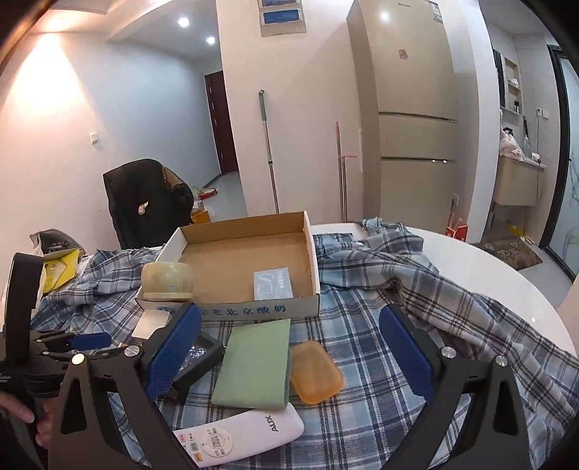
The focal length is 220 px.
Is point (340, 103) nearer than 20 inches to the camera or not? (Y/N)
N

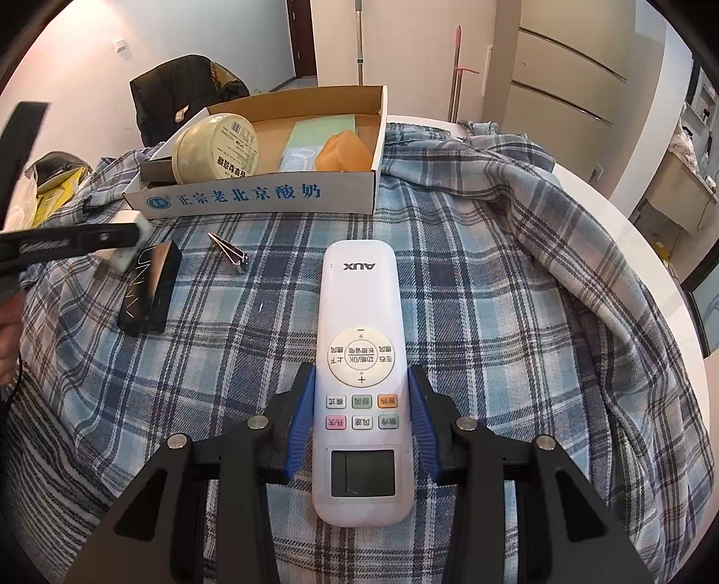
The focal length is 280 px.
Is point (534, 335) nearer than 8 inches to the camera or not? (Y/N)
Y

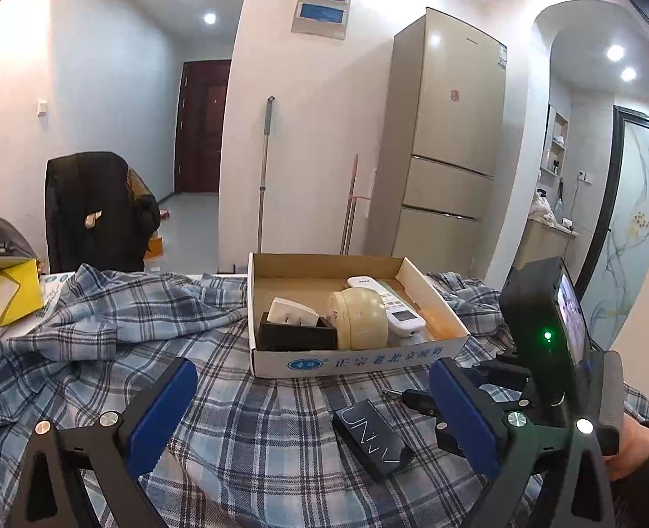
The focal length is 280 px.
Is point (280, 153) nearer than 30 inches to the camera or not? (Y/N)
N

